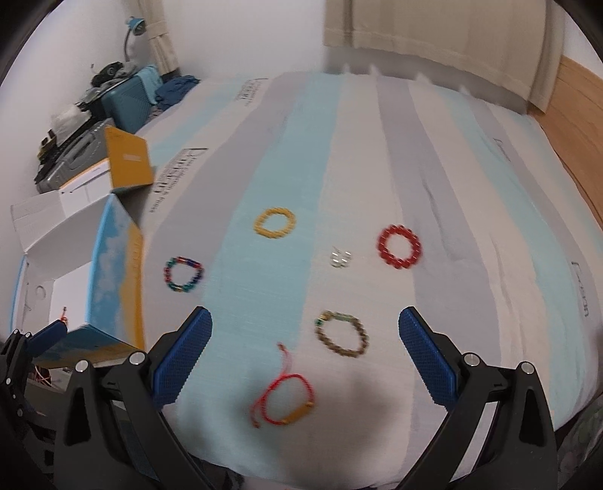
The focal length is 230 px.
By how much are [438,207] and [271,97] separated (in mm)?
732

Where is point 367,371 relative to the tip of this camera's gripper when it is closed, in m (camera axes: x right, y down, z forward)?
(0.069, 0.110, 0.110)

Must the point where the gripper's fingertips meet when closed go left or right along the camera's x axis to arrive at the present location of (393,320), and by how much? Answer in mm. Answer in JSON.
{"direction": "right", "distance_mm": 108}

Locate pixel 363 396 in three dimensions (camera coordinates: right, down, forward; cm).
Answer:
(6.3, 17.2, 22.1)

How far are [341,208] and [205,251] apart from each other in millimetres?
236

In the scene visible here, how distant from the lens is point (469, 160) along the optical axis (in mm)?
500

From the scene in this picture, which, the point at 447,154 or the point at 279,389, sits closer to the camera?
the point at 279,389

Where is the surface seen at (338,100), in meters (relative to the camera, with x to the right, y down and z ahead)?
(0.109, -0.516, 0.701)

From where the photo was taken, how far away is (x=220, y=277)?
319 millimetres

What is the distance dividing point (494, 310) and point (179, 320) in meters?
0.47

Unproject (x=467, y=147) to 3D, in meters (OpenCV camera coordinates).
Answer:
(0.493, -0.304, 0.544)

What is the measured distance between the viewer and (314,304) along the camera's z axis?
0.29 m

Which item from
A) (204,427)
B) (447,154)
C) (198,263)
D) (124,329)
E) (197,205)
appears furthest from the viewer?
(447,154)

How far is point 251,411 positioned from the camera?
0.21 metres

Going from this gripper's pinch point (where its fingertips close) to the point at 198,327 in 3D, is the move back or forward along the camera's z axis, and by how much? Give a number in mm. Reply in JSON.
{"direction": "back", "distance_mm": 34}

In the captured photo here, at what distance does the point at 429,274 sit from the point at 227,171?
44.6cm

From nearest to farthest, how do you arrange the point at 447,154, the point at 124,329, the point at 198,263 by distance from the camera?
the point at 124,329, the point at 198,263, the point at 447,154

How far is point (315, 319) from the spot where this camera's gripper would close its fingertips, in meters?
0.16

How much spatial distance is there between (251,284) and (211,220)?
15.5 cm

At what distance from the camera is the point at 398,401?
0.21 meters

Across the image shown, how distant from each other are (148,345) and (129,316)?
5.0 centimetres

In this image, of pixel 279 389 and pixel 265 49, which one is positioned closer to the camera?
pixel 279 389

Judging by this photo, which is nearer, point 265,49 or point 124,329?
point 124,329

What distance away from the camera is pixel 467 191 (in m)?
0.42

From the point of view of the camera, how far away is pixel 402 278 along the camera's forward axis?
30.7 centimetres

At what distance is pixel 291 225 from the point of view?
36.8 centimetres

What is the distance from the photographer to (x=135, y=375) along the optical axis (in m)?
0.05
